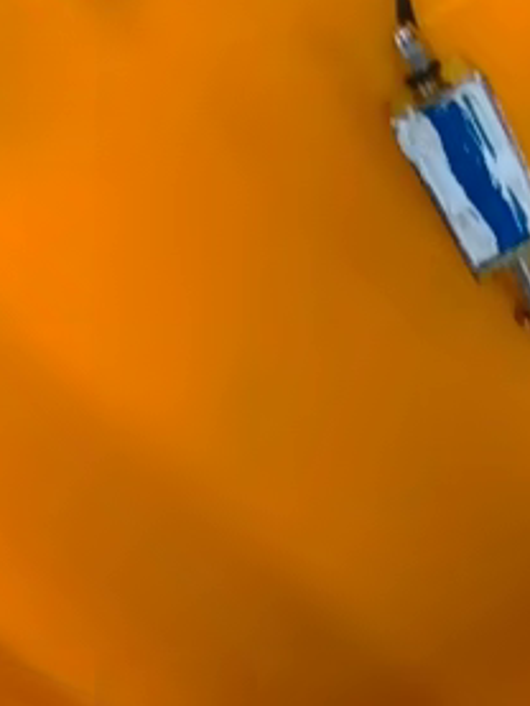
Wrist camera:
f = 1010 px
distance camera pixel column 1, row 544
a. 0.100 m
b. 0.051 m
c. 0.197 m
c.

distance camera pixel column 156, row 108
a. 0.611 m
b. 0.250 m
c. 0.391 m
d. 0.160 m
d.

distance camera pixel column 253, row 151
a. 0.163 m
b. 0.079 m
a.

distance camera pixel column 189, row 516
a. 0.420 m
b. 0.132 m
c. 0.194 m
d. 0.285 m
c.

